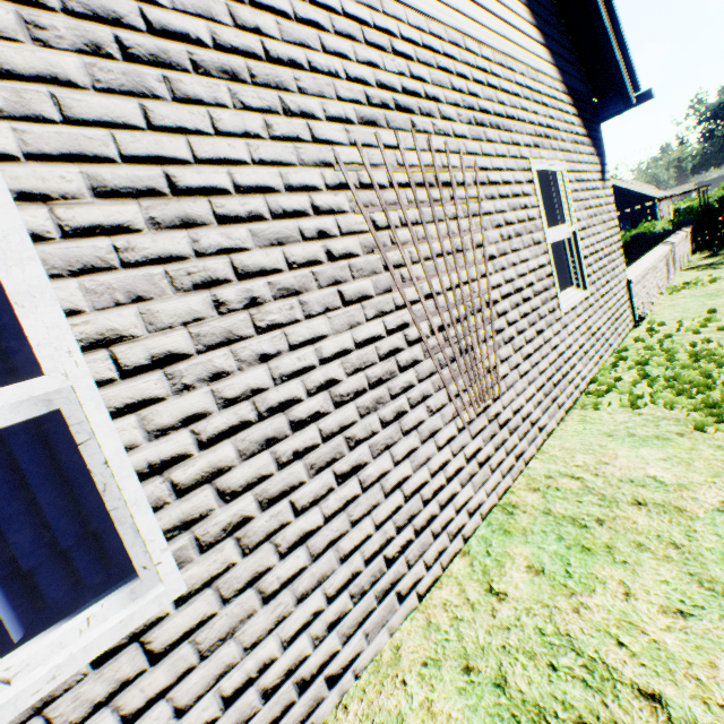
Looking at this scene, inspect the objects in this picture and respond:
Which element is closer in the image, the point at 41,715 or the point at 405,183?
the point at 41,715

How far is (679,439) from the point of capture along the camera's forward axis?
109 inches

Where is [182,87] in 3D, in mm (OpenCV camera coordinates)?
(-699, -1070, 1412)

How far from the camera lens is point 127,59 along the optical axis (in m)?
1.29

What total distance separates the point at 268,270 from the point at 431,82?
2.05 m

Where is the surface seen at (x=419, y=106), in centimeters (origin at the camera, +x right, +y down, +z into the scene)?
(38, -172, 244)

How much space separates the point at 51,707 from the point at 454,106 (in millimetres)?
3733

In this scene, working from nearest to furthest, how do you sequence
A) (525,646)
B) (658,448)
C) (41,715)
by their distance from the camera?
(41,715)
(525,646)
(658,448)

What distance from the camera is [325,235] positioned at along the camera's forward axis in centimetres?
183

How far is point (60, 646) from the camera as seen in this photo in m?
1.09

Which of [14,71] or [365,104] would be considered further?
[365,104]

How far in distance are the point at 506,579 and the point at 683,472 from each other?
147 cm

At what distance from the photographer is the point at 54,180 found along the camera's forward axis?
1131mm

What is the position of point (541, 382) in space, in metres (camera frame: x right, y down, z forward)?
(1.69, 0.20, 3.41)

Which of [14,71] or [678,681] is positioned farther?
[678,681]

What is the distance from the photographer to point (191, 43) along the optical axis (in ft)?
4.75

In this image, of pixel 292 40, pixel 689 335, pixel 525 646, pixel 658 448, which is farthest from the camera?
pixel 689 335

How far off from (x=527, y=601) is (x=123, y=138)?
2.69 m

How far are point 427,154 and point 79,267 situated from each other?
85.6 inches

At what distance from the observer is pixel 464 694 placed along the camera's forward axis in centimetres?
151

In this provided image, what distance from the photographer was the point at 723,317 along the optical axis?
5.16 meters

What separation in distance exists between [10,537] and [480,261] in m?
2.95

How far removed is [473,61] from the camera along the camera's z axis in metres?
2.99
